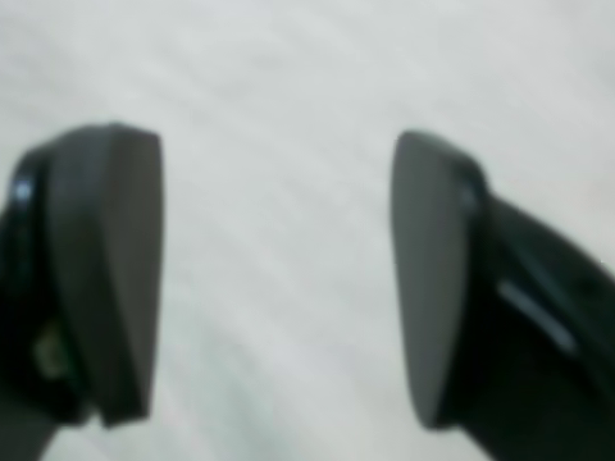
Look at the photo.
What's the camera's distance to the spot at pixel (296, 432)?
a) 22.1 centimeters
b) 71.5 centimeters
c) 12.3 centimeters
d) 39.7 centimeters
a
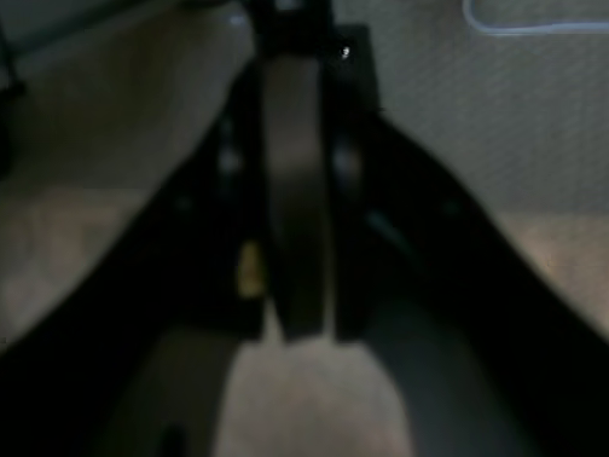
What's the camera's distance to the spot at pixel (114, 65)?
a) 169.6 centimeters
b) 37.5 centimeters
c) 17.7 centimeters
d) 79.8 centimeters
d
